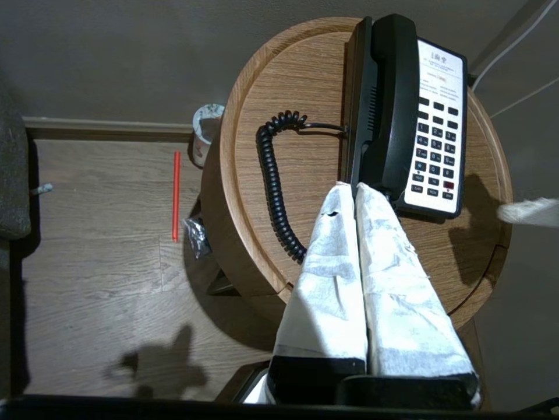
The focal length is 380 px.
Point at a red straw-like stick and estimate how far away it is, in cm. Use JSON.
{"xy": [178, 156], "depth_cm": 95.9}
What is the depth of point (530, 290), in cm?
100.4
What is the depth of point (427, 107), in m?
0.44
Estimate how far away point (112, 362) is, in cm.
80.0
